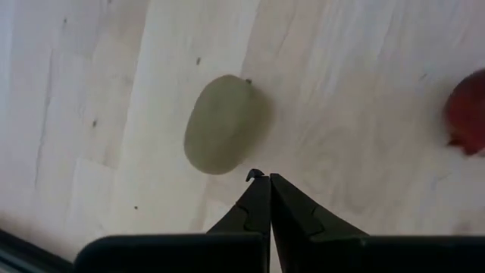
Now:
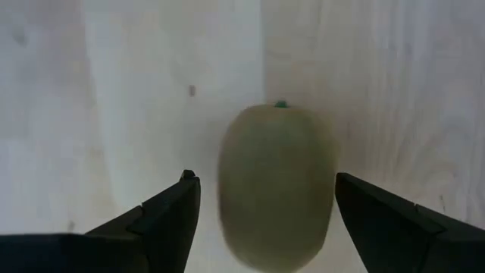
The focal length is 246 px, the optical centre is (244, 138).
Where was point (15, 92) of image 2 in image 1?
[93, 28]
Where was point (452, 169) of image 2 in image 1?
[334, 156]
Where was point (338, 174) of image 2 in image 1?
[262, 133]
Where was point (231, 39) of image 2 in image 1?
[230, 37]
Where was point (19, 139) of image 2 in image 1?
[84, 57]
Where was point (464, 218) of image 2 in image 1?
[333, 190]
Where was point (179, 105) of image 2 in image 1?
[188, 67]
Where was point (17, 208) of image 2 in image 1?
[65, 101]
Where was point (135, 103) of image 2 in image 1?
[162, 57]
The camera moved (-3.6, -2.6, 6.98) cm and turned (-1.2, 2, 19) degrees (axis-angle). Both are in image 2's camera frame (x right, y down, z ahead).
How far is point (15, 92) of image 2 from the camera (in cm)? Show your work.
In image 1: (93, 28)
Lens distortion: small
Without the rotation = (93, 28) rotated by (1.2, -2, -19) degrees = (50, 78)
Disparity in x = 50 − 15 = 35 px
Pixels from centre = 50 − 244 = -194 px
Depth = (focal length × move right − pixels from centre × move ahead) ÷ disparity = (246 × (-3.6) − (-194) × 6.98) ÷ 35 = (-885.6 − (-1354.12)) ÷ 35 = 468.52 ÷ 35 = 13.4 cm
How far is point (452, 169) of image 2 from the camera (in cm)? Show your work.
In image 1: (334, 156)
Lens distortion: small
Without the rotation = (334, 156) rotated by (1.2, -2, -19) degrees = (325, 122)
Disparity in x = 325 − 452 = -127 px
Pixels from centre = 325 − 244 = 81 px
Depth = (focal length × move right − pixels from centre × move ahead) ÷ disparity = (246 × (-3.6) − 81 × 6.98) ÷ (-127) = (-885.6 − 565.38) ÷ (-127) = -1450.98 ÷ (-127) = 11.4 cm
